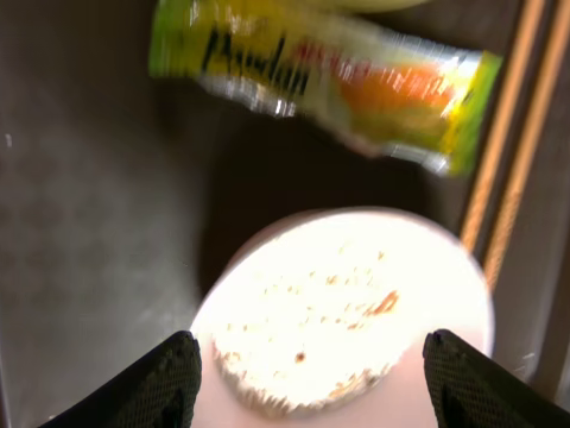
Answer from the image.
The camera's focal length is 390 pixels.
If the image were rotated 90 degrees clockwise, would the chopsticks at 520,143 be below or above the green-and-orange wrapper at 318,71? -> Below
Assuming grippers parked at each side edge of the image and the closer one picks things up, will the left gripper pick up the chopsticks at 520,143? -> No
